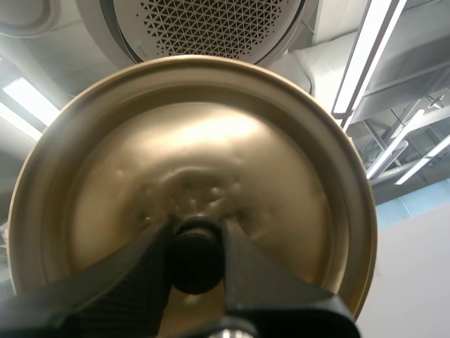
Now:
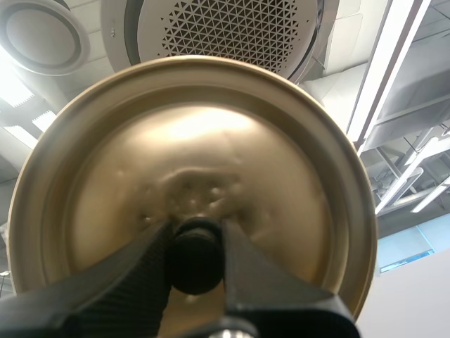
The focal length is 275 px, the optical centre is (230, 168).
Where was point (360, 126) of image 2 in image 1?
[348, 97]
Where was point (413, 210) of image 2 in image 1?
[396, 183]
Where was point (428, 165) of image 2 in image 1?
[413, 138]
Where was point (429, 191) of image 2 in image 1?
[413, 164]
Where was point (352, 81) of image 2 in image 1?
[341, 50]
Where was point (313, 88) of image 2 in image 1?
[302, 57]
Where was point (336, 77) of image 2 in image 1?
[325, 46]
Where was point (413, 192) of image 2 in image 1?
[398, 165]
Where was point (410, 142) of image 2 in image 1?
[397, 115]
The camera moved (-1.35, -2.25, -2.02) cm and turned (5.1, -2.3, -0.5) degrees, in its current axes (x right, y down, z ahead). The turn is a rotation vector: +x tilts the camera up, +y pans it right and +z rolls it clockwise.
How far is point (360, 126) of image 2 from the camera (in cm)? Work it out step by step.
Same point in image 1: (348, 97)
Lens distortion: small
Without the rotation = (348, 97) rotated by (-5.1, 2.3, 0.5) degrees = (359, 123)
Shift in y = 123 − 126 = -3 px, too small to triangulate
Depth ≈ 205.5 cm
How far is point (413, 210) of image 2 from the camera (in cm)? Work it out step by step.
Same point in image 1: (396, 183)
Lens distortion: small
Without the rotation = (396, 183) rotated by (-5.1, 2.3, 0.5) degrees = (413, 210)
Shift in x = 413 − 413 = 0 px, too small to triangulate
Depth ≈ 505.1 cm
